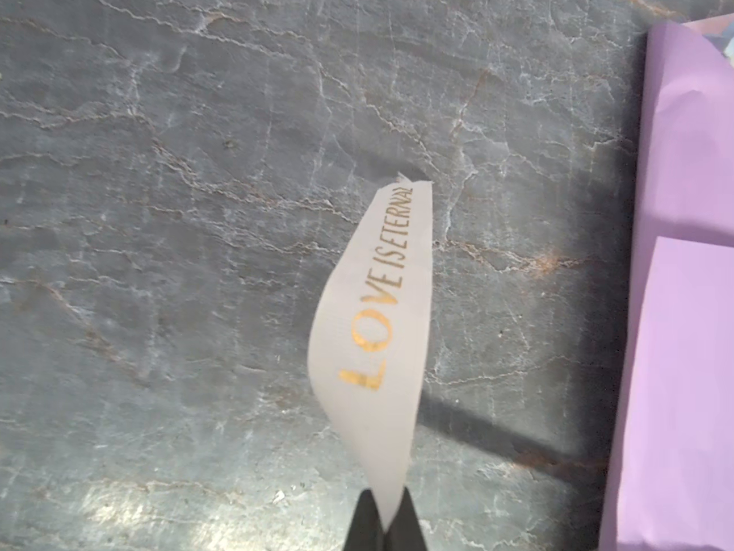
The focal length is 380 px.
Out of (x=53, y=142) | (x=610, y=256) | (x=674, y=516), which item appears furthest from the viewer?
(x=610, y=256)

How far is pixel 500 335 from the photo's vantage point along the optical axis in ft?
0.65

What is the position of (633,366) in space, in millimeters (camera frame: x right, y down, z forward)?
(122, 39, 171)

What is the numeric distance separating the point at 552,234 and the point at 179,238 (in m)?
0.19

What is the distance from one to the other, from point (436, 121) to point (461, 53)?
39mm

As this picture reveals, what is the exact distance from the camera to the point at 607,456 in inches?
8.34

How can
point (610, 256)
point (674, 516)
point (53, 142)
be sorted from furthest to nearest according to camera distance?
point (610, 256)
point (674, 516)
point (53, 142)

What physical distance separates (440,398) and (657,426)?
0.10 m

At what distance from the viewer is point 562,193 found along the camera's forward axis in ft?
0.71

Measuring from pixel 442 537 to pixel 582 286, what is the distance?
0.481 ft

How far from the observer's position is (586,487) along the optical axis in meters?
0.21

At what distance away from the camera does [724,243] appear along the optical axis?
19.9cm

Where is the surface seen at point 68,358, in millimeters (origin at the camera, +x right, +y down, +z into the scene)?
(-115, 30, 149)

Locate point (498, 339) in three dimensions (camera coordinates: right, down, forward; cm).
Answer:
(7.0, 3.2, 19.9)

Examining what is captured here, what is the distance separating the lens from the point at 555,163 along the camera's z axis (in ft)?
0.71

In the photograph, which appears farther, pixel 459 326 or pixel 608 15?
pixel 608 15

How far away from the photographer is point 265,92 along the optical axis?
0.580 feet

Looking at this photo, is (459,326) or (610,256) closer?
(459,326)

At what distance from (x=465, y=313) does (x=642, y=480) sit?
4.22 inches

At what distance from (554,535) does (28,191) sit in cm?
28.5

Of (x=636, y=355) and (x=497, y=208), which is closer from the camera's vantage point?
(x=636, y=355)

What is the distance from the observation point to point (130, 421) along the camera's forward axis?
153 mm

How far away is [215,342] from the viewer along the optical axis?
16.3 centimetres
